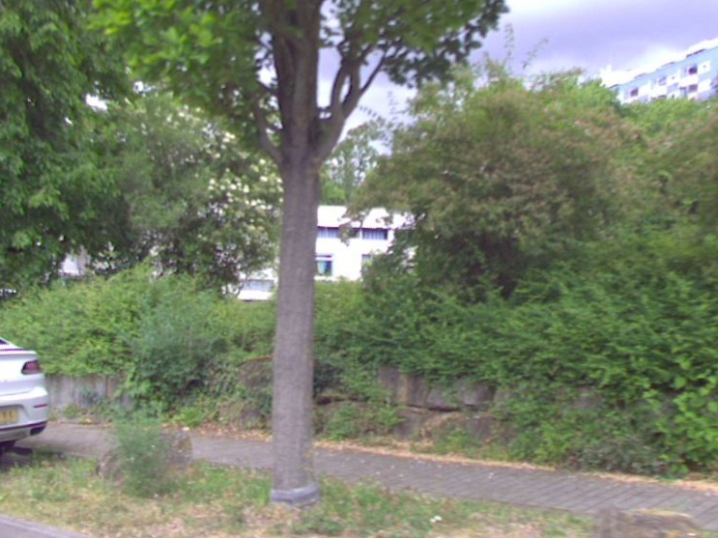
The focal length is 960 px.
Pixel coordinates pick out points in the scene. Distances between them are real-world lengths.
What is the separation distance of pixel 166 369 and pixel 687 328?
210 inches

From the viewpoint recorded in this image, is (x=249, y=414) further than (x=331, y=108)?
Yes

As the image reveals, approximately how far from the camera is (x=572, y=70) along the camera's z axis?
9914 millimetres

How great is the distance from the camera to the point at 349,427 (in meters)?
9.10

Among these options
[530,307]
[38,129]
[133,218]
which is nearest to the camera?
[530,307]

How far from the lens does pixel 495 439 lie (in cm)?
828

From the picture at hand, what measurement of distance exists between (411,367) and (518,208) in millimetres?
1717

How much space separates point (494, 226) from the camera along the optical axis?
8640 millimetres

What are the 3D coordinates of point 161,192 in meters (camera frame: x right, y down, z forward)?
(-3.19, -1.20, 15.33)

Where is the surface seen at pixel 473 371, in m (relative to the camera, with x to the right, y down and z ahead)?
(1.02, 0.90, 8.78)

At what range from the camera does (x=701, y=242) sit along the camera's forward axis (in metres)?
8.14

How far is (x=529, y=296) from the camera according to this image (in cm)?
913

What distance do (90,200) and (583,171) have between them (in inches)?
321

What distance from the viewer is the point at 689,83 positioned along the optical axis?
7.77 m

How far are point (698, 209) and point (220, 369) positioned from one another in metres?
5.09

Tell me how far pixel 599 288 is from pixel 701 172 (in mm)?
1295

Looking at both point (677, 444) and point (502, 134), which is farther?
point (502, 134)

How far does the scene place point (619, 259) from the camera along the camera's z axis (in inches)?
342

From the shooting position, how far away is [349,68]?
6174 mm

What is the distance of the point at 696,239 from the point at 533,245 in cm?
157

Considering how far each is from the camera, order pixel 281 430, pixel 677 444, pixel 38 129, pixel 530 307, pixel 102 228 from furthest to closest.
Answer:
pixel 102 228 → pixel 38 129 → pixel 281 430 → pixel 530 307 → pixel 677 444

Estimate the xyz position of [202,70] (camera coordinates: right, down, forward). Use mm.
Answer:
(-842, -1037, 5132)

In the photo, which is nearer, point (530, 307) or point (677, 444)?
point (677, 444)
